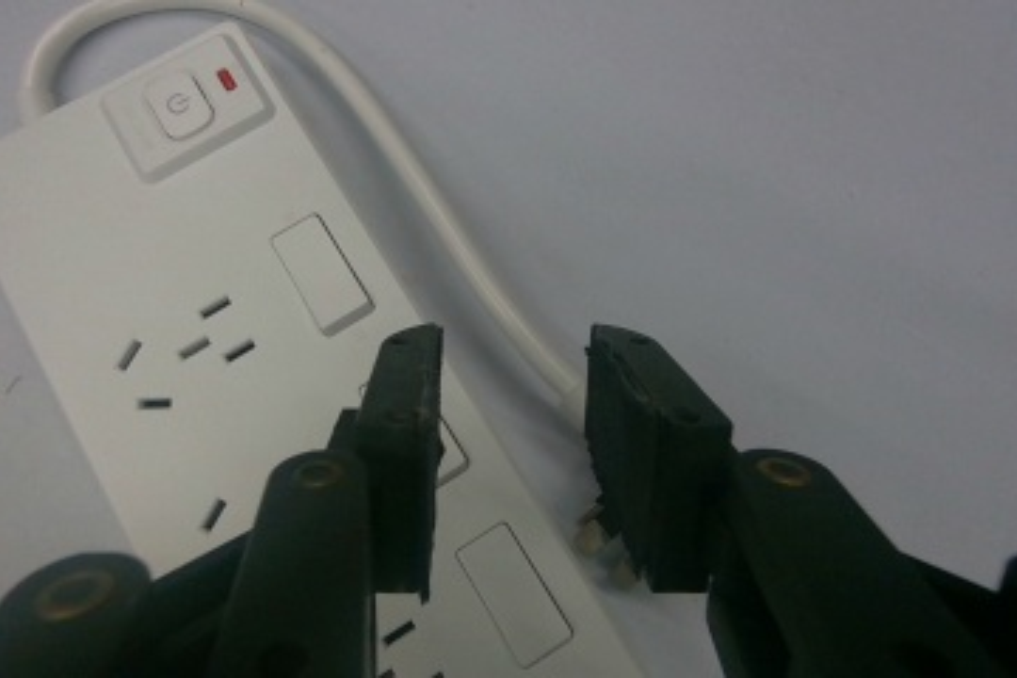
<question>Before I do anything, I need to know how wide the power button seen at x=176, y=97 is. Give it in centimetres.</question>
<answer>1.4 cm</answer>
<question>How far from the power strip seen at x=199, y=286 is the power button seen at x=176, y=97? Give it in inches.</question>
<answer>2.0 in</answer>
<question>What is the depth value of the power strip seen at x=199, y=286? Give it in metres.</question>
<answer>0.151 m</answer>
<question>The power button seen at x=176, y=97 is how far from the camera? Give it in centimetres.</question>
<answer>15.8 cm</answer>
